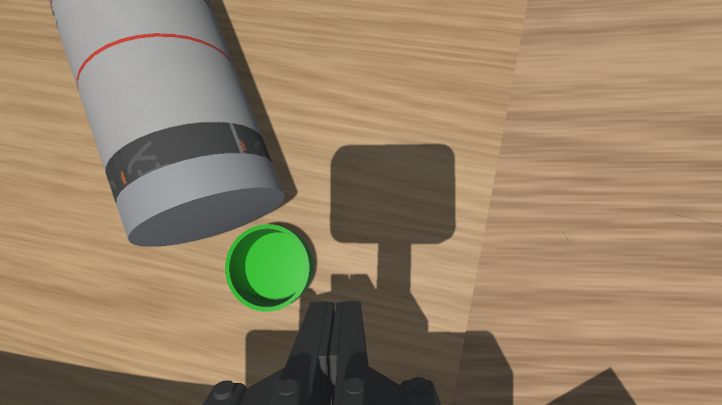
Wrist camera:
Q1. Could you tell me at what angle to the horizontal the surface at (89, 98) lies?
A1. 31°

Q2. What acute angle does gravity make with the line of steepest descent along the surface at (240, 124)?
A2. 22°

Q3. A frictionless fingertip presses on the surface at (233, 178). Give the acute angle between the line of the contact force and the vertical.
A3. 45°

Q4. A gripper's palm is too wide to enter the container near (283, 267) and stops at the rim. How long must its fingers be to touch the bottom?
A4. 1.5 centimetres

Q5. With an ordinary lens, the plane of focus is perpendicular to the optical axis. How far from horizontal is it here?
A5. 10°

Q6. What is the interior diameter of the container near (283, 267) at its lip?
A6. 3.7 centimetres

